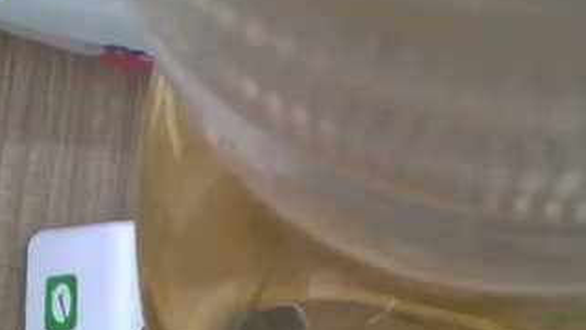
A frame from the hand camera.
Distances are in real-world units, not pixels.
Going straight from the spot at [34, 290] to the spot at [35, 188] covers 3.9 cm.
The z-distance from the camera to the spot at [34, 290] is 21.0 cm.
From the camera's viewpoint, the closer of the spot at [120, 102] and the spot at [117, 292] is the spot at [117, 292].
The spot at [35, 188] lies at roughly 23.0 cm from the camera.
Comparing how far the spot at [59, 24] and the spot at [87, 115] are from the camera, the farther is the spot at [87, 115].
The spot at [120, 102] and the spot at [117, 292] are 10.0 cm apart.
